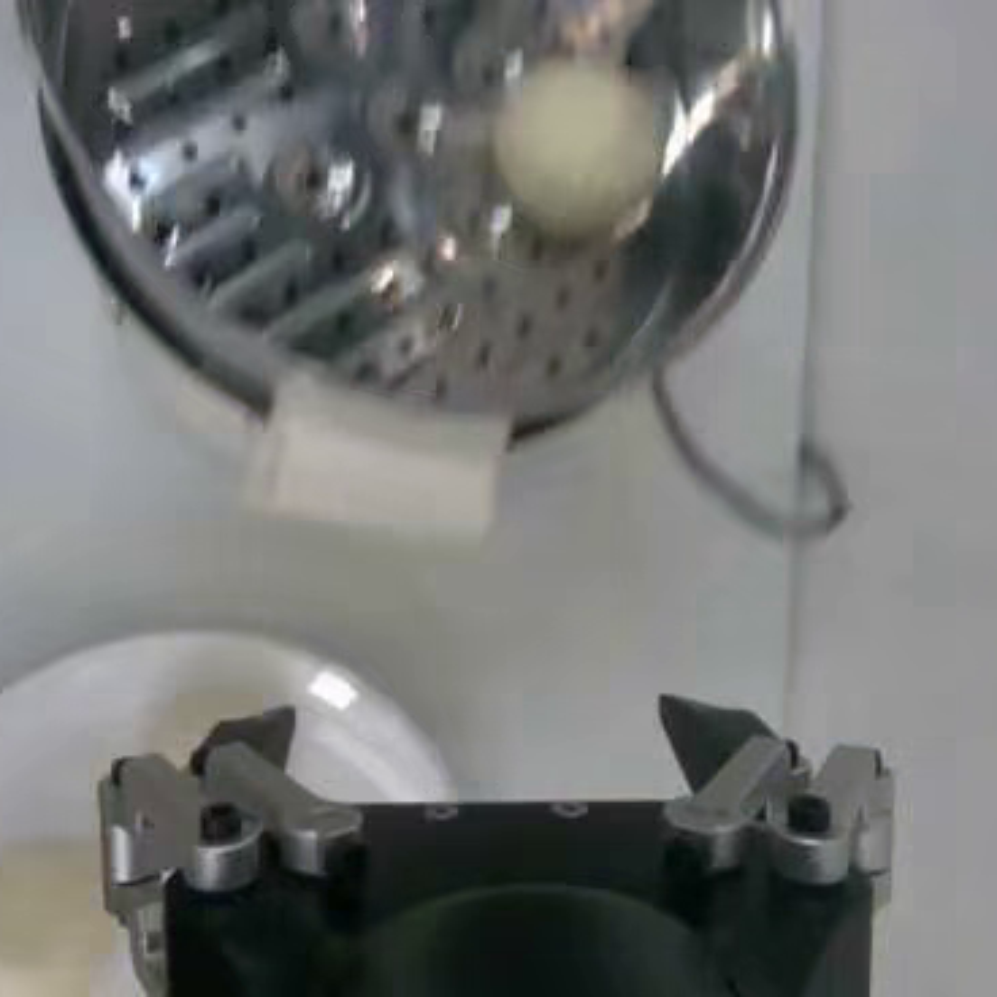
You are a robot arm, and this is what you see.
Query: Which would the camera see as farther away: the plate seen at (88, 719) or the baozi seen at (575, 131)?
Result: the plate
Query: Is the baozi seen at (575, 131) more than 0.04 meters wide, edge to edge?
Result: yes
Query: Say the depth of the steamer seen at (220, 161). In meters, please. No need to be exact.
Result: 0.36 meters
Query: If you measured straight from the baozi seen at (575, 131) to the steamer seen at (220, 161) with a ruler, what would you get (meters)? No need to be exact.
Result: 0.14 meters
